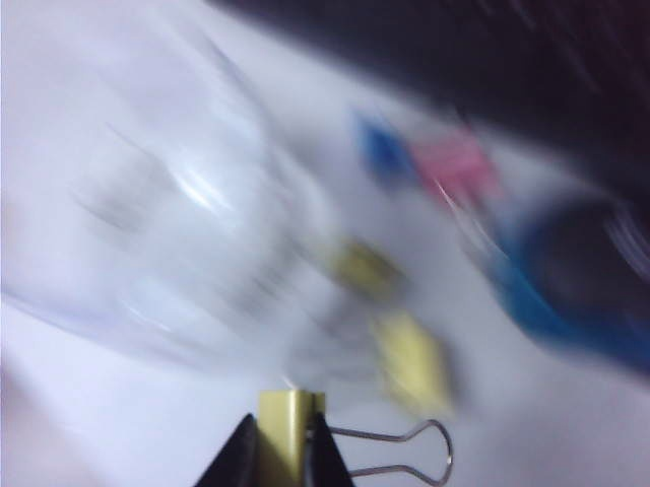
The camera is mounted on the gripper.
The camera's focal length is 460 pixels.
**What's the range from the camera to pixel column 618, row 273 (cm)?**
13 cm

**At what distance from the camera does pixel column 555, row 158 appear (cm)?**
18 cm

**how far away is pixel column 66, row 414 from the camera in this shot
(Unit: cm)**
18 cm

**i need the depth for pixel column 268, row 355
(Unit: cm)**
17 cm

